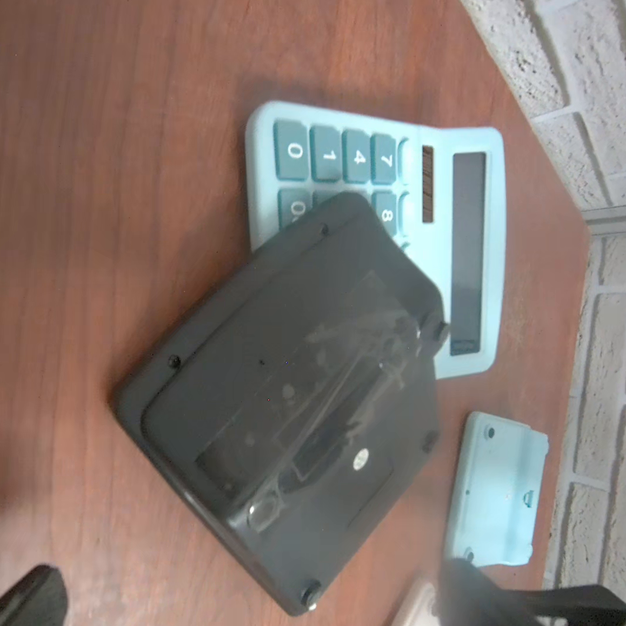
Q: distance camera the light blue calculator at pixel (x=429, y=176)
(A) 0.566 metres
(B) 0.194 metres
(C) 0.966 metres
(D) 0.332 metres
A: B
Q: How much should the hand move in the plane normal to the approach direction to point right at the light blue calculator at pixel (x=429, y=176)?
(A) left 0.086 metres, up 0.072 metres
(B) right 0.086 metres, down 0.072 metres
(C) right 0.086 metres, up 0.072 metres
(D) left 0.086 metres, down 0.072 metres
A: C
